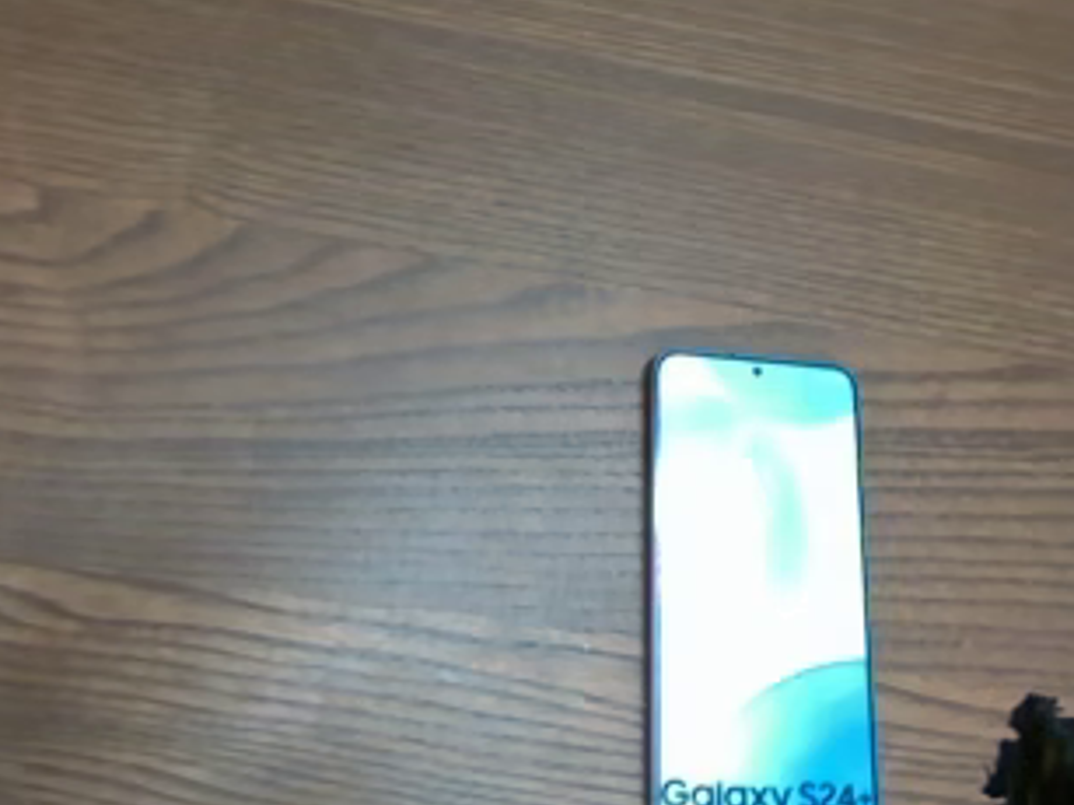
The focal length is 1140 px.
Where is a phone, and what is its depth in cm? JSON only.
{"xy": [764, 691], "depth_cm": 36.5}
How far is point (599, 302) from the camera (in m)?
0.401
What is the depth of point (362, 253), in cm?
39.0
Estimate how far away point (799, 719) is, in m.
0.364
